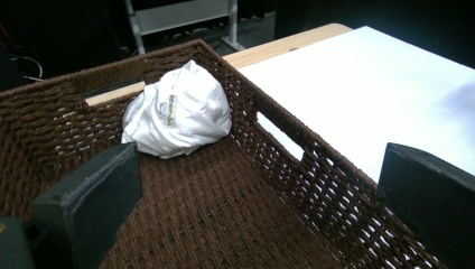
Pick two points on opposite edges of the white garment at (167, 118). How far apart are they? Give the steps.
Physical size ~ 15.1 cm
Opposite edges: (123, 141), (223, 91)
Size in pixels = sqrt((223 - 123)**2 + (141 - 91)**2) = 112 px
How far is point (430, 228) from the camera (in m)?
0.07
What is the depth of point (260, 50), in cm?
61.3
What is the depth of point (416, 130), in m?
0.40
